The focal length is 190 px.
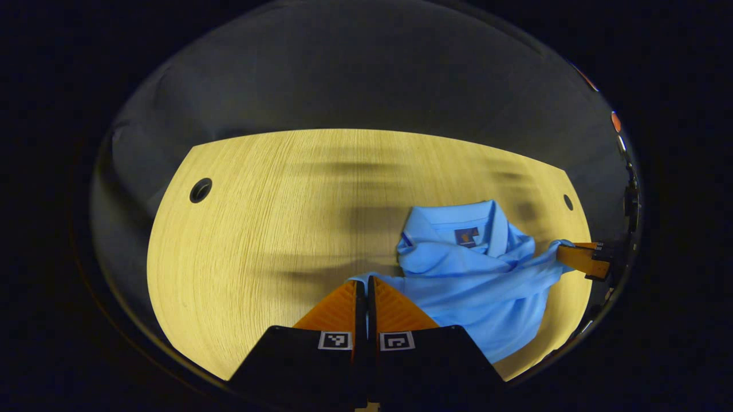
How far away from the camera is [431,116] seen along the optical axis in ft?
0.915

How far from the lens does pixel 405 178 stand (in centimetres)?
26.3

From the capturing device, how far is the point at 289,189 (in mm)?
242

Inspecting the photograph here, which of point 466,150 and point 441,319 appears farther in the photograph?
point 466,150

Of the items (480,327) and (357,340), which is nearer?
(357,340)

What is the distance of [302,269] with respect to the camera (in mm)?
190

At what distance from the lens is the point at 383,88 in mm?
228

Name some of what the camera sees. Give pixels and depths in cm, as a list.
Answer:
- blue shirt [476,280]: 17.2 cm

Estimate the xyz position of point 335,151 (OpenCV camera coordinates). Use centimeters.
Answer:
(-5.1, -10.8, 28.4)

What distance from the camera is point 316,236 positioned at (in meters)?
0.211

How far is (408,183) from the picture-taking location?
0.848 ft

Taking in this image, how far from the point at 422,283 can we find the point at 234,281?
0.229m

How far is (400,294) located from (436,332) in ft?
0.169

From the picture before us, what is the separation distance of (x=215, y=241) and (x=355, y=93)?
332 millimetres

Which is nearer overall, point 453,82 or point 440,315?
point 440,315

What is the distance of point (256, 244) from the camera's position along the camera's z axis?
0.198m

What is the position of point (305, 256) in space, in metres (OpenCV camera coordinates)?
(-0.070, 0.061, 0.198)

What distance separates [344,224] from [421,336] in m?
0.175
